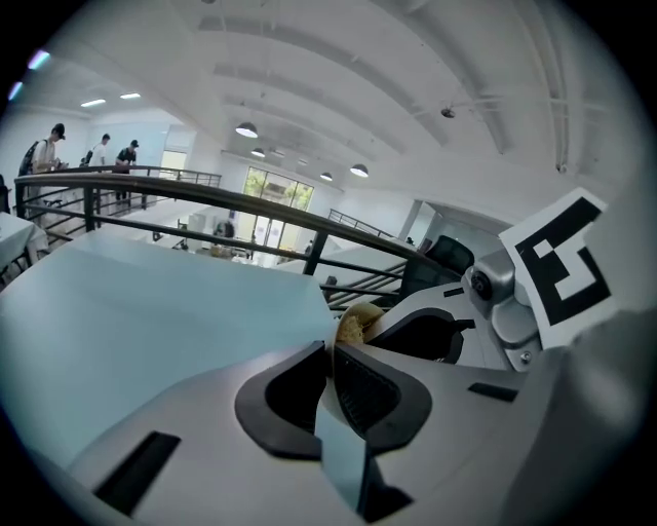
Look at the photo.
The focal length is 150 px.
1. What's the camera's distance to the point at (309,122)?
about 12.0 feet
2. Seen from the camera, which is farther off, the point at (316,151) or the point at (446,268)?
the point at (316,151)
3. Which is closest to the camera between the point at (423,162) and the point at (267,276)?
the point at (267,276)
4. delta depth the point at (421,236) vs the point at (355,256)?
about 5.2 feet
5. Find the real distance, not the image one, between the point at (423,162) and the point at (446,268).
about 13.3 feet
